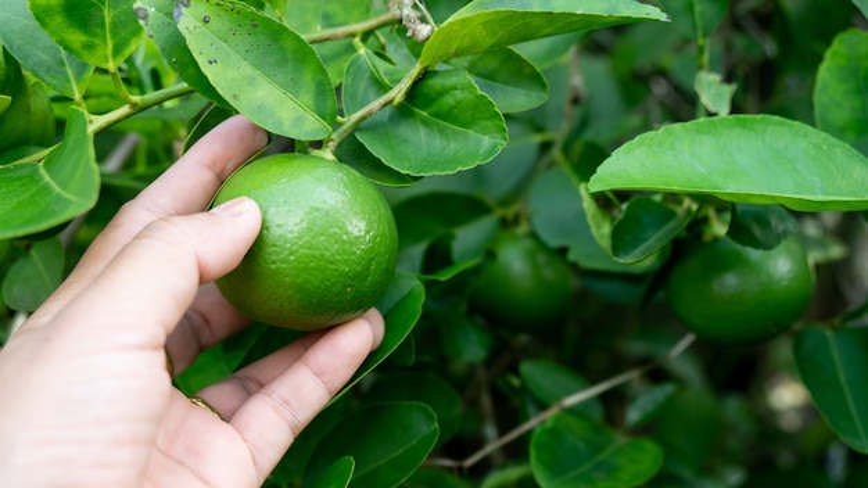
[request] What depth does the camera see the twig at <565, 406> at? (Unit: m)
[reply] 0.510m
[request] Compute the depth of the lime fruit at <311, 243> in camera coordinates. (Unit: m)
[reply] 0.372m
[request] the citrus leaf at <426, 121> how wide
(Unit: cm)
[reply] 3.0cm
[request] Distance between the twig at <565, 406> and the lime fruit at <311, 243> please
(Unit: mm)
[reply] 172mm
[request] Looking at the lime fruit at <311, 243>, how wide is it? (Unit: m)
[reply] 0.051m
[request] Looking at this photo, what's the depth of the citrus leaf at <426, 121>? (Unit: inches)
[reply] 15.7in
